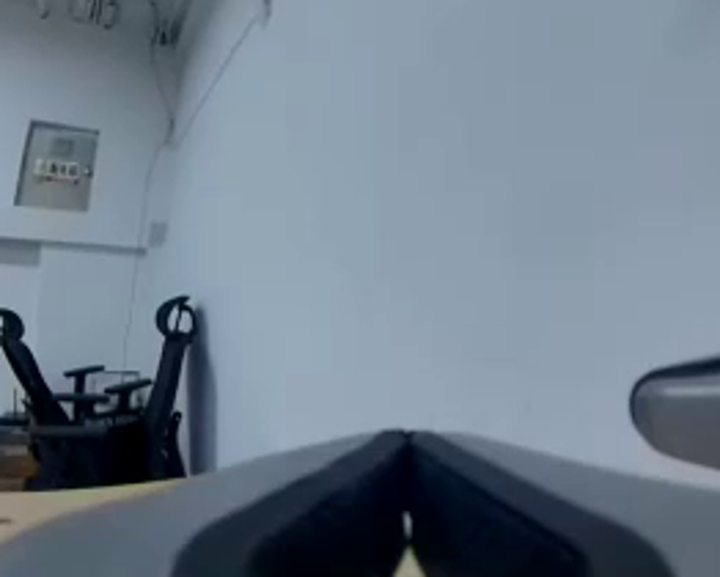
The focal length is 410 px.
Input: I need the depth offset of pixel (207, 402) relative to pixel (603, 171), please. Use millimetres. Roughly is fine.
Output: around 1151mm
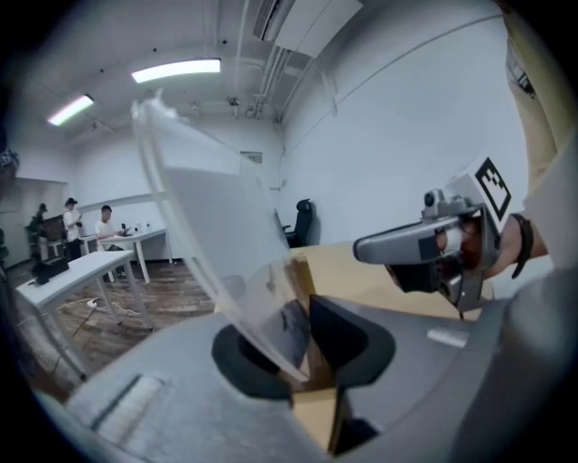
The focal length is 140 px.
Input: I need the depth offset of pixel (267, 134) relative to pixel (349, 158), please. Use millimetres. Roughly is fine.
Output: around 1406mm
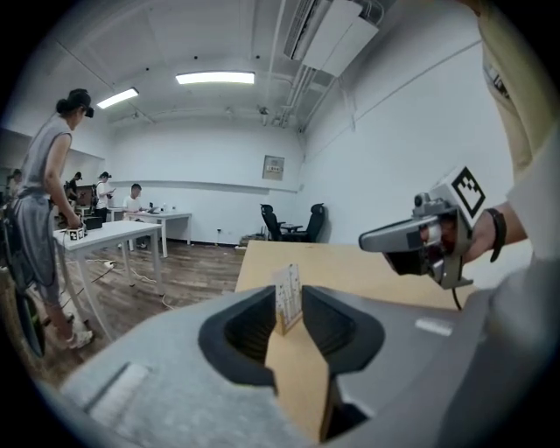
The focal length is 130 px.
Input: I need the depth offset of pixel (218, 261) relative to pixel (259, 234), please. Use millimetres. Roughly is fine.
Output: around -777mm
